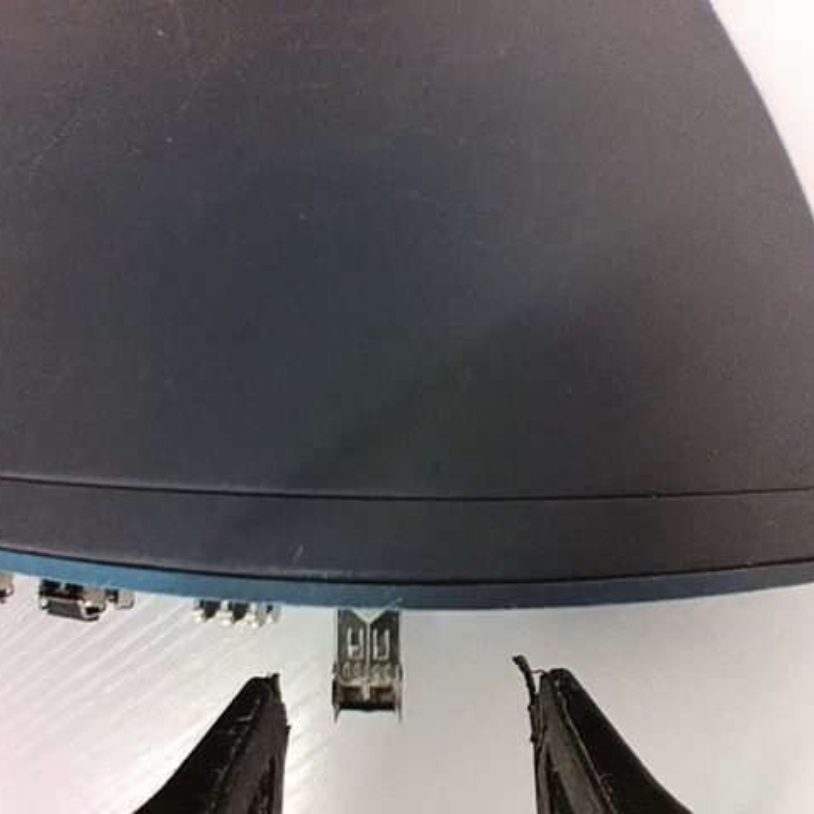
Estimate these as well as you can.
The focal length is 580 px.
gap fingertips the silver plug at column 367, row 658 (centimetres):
1.6
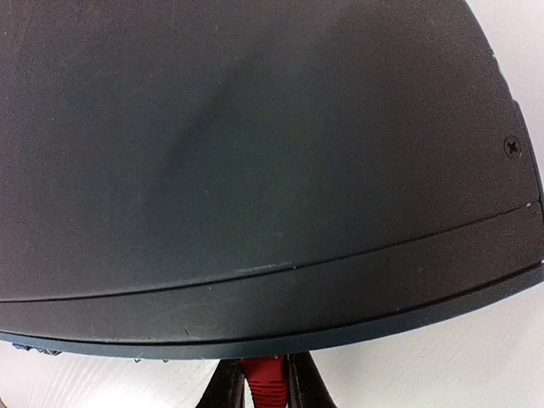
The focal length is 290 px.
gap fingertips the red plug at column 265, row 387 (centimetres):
2.3
